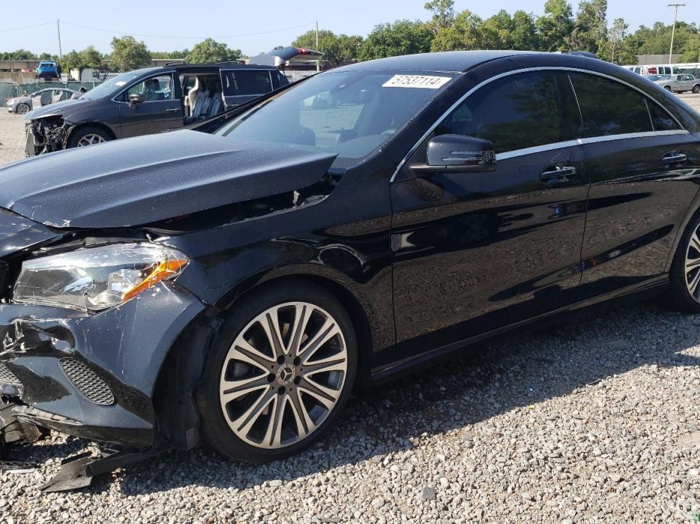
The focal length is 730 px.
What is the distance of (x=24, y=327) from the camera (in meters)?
2.67

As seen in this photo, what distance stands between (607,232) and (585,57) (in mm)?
1121

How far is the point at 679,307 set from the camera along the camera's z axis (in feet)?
16.1

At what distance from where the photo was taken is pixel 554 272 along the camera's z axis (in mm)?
3965

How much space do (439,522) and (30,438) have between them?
1.80m

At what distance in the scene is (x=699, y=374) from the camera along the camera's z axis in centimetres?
405

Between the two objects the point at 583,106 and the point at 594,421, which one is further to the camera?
the point at 583,106

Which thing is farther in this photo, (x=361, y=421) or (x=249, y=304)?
(x=361, y=421)

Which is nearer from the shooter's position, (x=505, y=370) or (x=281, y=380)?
(x=281, y=380)

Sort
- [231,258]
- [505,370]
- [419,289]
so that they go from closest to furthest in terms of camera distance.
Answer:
[231,258], [419,289], [505,370]

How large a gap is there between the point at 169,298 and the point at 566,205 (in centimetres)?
227

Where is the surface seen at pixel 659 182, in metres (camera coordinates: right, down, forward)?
(1.87, -0.48, 4.46)

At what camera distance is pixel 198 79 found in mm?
14131

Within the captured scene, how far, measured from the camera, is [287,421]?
10.2 feet

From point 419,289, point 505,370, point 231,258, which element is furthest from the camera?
point 505,370

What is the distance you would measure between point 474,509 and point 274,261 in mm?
1230

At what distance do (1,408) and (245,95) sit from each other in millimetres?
11908

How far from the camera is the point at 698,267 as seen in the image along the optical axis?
16.0 ft

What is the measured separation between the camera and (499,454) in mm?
3208

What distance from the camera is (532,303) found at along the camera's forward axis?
3911mm

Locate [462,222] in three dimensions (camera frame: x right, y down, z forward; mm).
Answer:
(534, -189, 3483)

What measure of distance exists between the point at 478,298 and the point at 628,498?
1142 millimetres

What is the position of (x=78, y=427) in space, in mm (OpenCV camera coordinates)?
(-1016, 621, 2693)
